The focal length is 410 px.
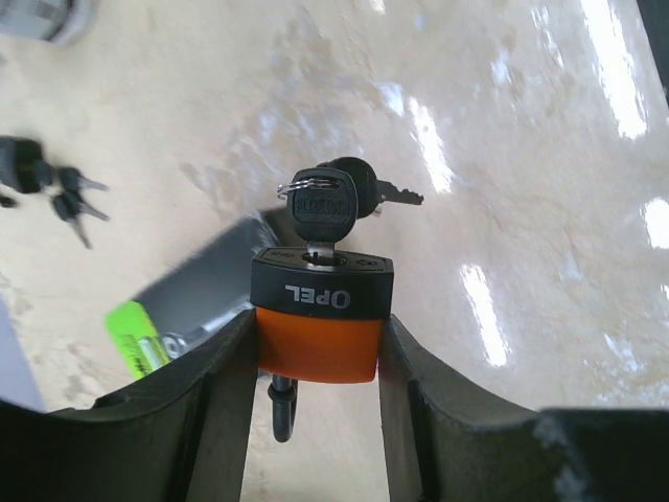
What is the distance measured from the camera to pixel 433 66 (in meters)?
0.26

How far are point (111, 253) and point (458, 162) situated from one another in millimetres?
355

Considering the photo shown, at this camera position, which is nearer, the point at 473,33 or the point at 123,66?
the point at 473,33

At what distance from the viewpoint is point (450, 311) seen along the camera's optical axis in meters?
0.29

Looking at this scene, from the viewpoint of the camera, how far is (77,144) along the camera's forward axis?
408mm

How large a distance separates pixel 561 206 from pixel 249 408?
8.64 inches

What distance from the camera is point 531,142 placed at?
9.78 inches

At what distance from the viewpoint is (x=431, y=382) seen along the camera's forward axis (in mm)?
84

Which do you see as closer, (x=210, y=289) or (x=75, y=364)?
(x=210, y=289)

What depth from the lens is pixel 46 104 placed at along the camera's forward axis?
16.31 inches

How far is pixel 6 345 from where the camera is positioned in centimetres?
51.2

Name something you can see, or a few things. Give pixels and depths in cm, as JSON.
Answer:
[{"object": "orange padlock", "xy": [319, 324], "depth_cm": 12.7}]

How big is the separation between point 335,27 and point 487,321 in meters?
0.23

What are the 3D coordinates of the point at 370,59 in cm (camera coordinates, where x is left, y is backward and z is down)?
(-2.0, -27.7, -13.3)

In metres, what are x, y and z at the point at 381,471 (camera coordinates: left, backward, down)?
(-0.033, -0.339, 0.182)

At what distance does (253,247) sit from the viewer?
25.1cm

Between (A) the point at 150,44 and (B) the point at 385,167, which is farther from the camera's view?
(A) the point at 150,44

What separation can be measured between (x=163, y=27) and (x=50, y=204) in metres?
0.22
